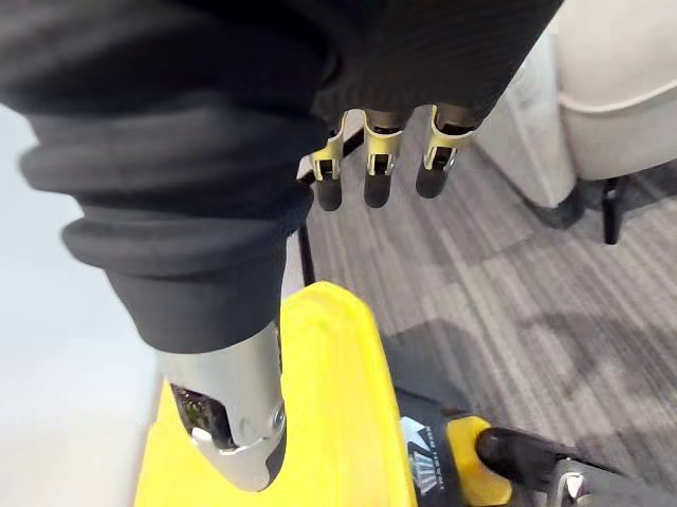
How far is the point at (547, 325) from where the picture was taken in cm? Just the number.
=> 55
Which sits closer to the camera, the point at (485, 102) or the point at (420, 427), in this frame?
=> point at (485, 102)
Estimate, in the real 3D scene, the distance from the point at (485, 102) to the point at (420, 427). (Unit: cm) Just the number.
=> 37
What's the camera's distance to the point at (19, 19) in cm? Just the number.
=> 3
